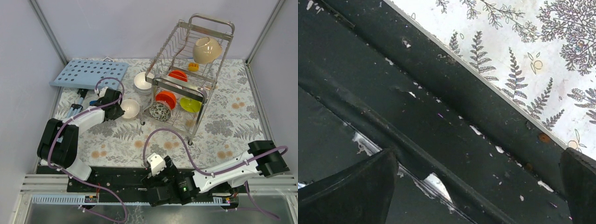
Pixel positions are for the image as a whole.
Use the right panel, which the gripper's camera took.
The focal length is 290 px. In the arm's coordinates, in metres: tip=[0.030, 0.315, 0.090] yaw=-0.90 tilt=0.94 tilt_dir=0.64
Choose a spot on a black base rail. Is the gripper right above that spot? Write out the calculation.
Black base rail: at (414, 89)
Spot straight below the gripper: (474, 149)
Gap right in the picture ≈ -0.048 m
Gap up in the picture ≈ 0.049 m
Picture right, in the arm's axes = (cos(yaw), sin(yaw)) = (cos(-0.90), sin(-0.90)) = (0.622, -0.783)
Picture up, in the arm's axes = (-sin(yaw), cos(yaw)) = (0.783, 0.622)
Move = gap right * picture right + gap up * picture up = -0.048 * (0.622, -0.783) + 0.049 * (0.783, 0.622) = (0.009, 0.068) m
New position = tip + move = (0.030, 0.315) + (0.009, 0.068) = (0.039, 0.383) m
Length of the move = sqrt(0.009^2 + 0.068^2) = 0.069 m
Lined up (within 0.02 m)? 0.069 >= 0.02, so no
